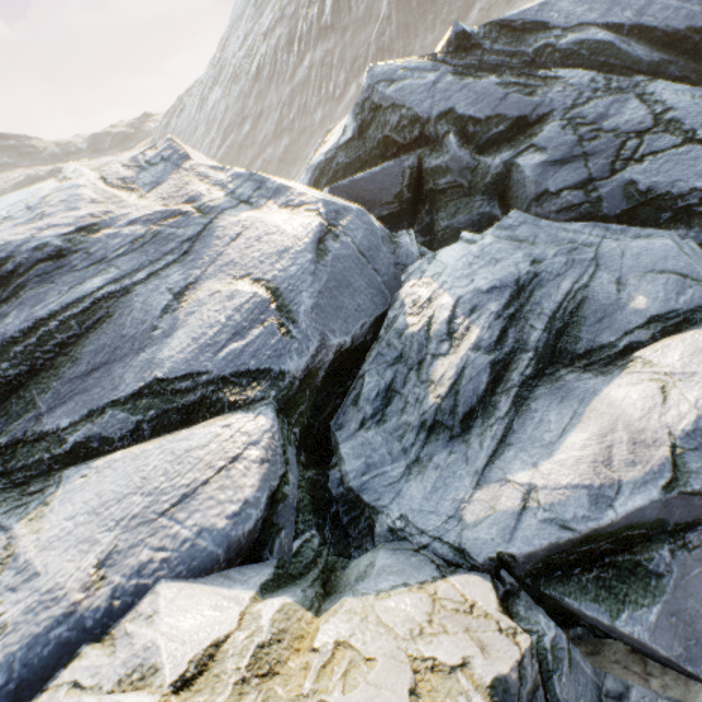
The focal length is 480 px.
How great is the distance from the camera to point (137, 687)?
340cm

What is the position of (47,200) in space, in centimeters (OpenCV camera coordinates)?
(-703, -348, 1166)

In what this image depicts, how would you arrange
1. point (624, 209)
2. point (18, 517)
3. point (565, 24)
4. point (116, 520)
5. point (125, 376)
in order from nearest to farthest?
1. point (116, 520)
2. point (18, 517)
3. point (125, 376)
4. point (624, 209)
5. point (565, 24)

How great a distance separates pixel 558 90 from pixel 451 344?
852 centimetres

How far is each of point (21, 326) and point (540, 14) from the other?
15007 millimetres

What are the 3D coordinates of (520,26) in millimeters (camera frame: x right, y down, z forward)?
(4847, -9192, 13570)

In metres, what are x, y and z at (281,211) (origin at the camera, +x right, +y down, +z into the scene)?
(-1.37, -2.81, 9.87)

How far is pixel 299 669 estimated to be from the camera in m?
3.81

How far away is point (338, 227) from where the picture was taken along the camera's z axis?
9383 millimetres

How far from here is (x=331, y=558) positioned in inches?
243

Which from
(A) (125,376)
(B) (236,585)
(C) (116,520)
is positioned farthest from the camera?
(A) (125,376)

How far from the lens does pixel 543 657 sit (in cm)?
463

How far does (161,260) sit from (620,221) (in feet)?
31.0

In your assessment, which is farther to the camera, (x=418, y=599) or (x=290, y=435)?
(x=290, y=435)

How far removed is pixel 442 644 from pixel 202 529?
101 inches

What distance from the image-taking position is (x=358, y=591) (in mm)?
4864

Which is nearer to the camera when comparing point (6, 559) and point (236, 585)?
point (236, 585)

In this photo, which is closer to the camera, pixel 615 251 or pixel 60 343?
pixel 615 251

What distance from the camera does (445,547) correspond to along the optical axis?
571 cm

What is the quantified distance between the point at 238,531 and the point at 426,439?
10.1 feet

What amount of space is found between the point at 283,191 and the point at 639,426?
320 inches

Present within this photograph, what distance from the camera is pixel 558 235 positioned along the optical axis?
861 cm

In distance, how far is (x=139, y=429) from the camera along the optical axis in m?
7.21
